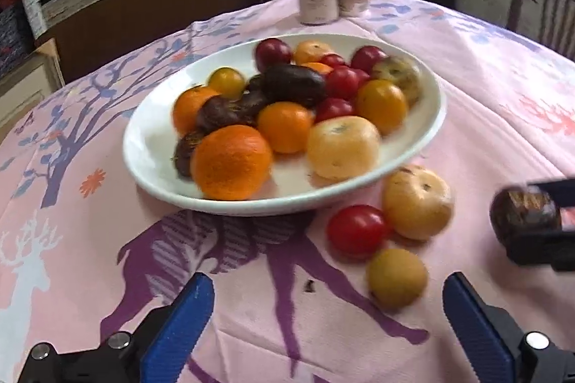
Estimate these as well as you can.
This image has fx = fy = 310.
[request] What's the minimum gripper opening that fits around the small brownish fruit at column 396, row 278?
[reply] around 2.8 cm
[request] I need to know which of the red tomato at column 357, row 230 and the white plate at column 155, row 164 is farther from the camera.
[reply] the white plate
